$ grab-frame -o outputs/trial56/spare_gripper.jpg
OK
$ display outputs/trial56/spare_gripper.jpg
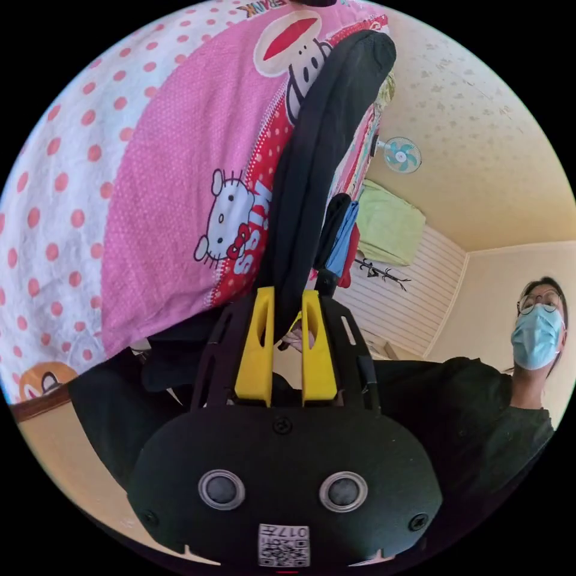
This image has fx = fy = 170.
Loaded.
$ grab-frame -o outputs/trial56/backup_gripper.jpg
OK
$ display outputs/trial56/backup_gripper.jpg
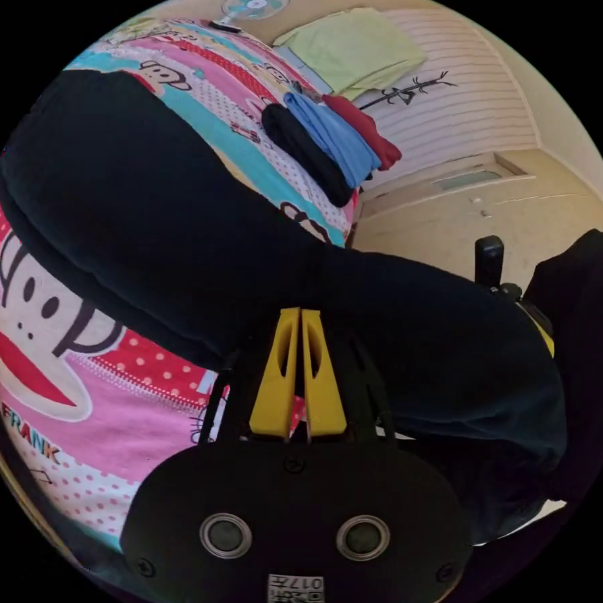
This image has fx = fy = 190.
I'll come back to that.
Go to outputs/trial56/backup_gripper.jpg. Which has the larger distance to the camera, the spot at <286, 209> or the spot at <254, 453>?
Comparing how far the spot at <286, 209> and the spot at <254, 453> are from the camera, the farther is the spot at <286, 209>.
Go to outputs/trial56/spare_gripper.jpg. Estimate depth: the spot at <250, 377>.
Along the camera's viewing axis, the spot at <250, 377> is 2.6 inches out.
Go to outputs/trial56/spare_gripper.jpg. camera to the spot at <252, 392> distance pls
From the lens, the spot at <252, 392> is about 2.4 inches away.
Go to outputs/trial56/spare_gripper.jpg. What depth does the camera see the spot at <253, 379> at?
The spot at <253, 379> has a depth from the camera of 2.6 inches.
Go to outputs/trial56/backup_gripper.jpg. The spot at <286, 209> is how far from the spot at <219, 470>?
The straight-line distance between the spot at <219, 470> and the spot at <286, 209> is 13.4 inches.
